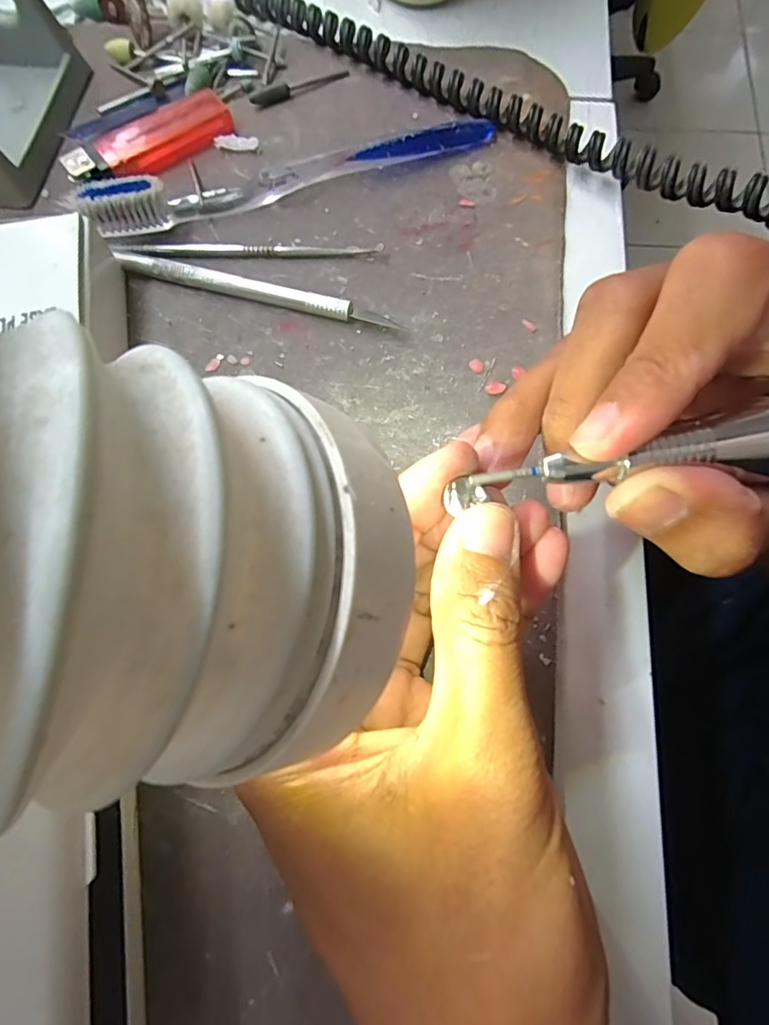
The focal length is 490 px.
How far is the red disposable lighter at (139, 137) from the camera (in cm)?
22.9
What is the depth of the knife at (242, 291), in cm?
20.6
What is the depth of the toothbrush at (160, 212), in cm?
21.7
